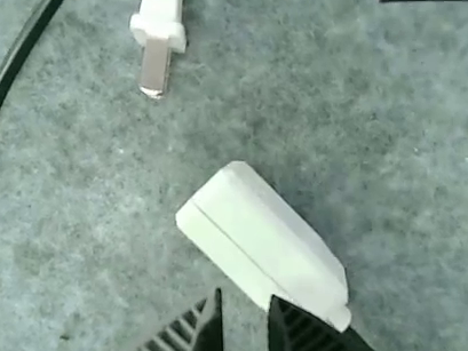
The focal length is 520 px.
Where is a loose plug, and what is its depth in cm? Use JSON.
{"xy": [157, 23], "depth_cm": 12.1}
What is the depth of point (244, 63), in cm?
13.7
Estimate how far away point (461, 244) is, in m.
0.140
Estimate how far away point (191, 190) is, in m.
0.139
